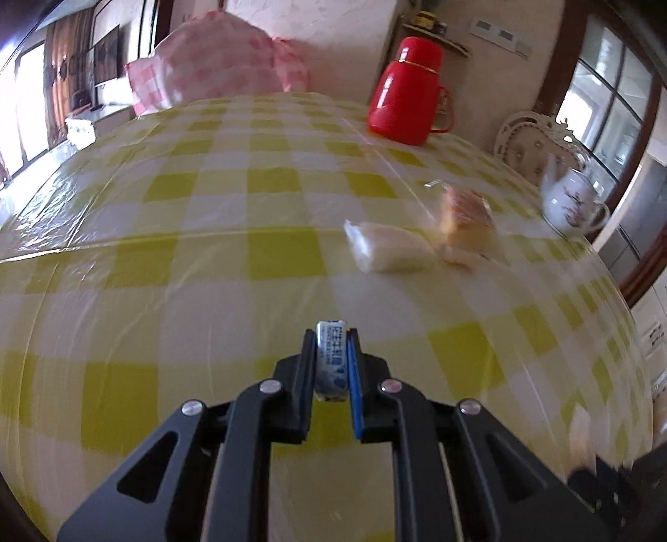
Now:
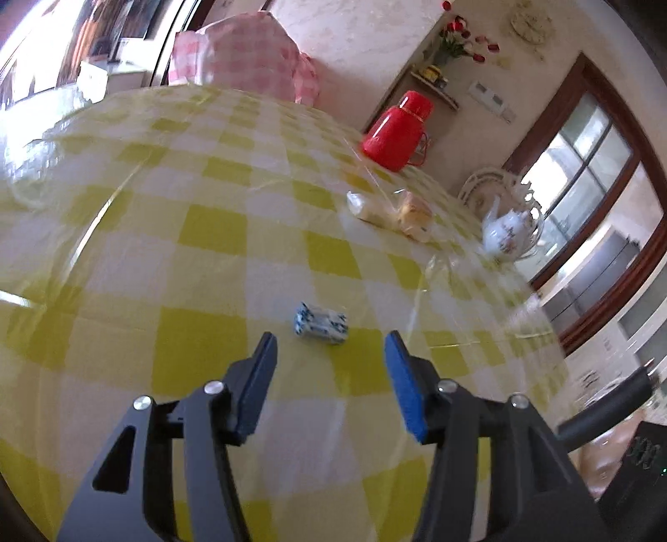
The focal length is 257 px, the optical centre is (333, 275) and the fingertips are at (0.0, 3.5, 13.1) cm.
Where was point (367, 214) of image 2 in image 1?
[387, 261]
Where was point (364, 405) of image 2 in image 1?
out of view
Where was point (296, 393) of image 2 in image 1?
out of view
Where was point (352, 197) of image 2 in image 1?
[353, 234]
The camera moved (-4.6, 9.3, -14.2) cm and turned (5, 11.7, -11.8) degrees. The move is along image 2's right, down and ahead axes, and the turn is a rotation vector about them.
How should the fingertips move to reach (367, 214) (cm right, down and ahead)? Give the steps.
In image 1: (387, 261)
Lens distortion: small
Without the rotation = (387, 261) rotated by (-5, -11.7, 11.8) degrees = (333, 289)
Parallax in y = 289 - 214 = 75 px
Pixels from centre = 289 - 275 = 14 px
Depth = (focal length × move down - pixels from centre × move ahead) / parallax = (257 × 9.3 - 14 × (-14.2)) / 75 = (2390.1 - (-198.8)) / 75 = 2588.9 / 75 = 34.5 cm
Right of the camera ≈ 4.7 cm
Down from the camera ≈ -8.4 cm
Offset = (right, down, depth) - fingertips = (4.7, -8.4, 34.5) - (0.0, 3.5, 13.1) = (4.7, -11.9, 21.4) cm
Between the fingers? no
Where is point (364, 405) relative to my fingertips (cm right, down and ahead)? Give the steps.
In image 1: out of view, so can't triangulate
Depth ≈ 15.7 cm
Right of the camera ≈ 2.1 cm
Down from the camera ≈ 8.8 cm
Offset = (right, down, depth) - fingertips = (2.1, 8.8, 15.7) - (0.0, 3.5, 13.1) = (2.1, 5.3, 2.6) cm
Between the fingers? no
